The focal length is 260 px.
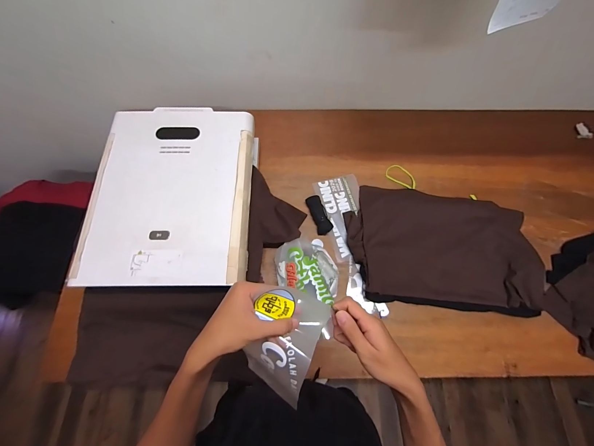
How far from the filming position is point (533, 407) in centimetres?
138.4

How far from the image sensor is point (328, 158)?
92.9 centimetres

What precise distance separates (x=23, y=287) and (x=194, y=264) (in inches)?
50.07

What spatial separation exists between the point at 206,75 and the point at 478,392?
199.9 centimetres

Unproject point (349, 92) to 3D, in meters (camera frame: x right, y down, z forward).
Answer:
(0.202, -0.507, 1.028)

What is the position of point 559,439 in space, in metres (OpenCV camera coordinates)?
(1.308, 1.078, 1.325)

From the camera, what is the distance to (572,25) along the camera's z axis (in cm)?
129.4

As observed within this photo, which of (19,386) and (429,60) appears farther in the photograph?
(19,386)

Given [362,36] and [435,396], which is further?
[435,396]

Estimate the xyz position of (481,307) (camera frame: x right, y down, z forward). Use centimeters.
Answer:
(53.3, 24.2, 76.6)

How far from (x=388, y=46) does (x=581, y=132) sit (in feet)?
2.626

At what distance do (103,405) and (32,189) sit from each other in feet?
3.539

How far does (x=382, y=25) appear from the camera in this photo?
0.862m

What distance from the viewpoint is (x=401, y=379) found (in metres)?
0.334

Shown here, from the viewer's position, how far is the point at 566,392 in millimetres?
1401

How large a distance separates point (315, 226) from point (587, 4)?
5.487 ft

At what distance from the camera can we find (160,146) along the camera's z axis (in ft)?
2.434

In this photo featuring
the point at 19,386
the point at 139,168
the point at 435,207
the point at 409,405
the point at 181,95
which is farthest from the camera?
the point at 19,386

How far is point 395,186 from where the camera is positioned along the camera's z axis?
0.910m

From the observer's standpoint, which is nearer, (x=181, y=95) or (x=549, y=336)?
(x=549, y=336)

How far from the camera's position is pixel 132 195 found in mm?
681

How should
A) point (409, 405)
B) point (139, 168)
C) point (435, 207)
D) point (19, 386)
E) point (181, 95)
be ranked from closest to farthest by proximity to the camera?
point (409, 405) < point (139, 168) < point (435, 207) < point (181, 95) < point (19, 386)

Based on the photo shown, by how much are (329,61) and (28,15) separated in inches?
54.87
